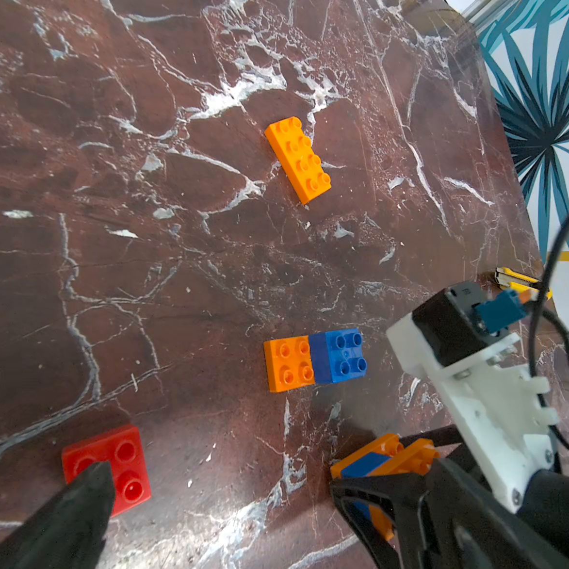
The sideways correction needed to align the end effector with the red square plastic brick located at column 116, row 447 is 3 inches left.
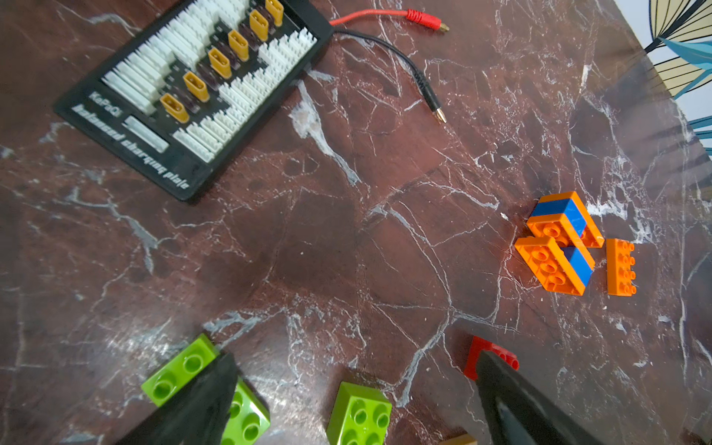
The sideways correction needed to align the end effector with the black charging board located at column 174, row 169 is 4 inches left.
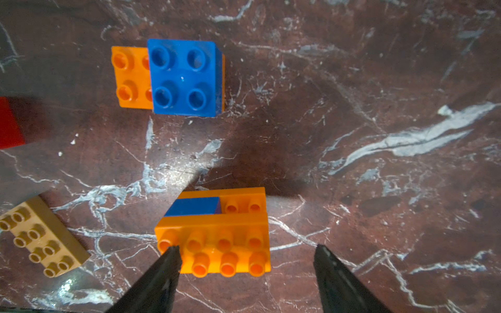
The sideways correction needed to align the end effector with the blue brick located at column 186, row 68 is 1 inch left.
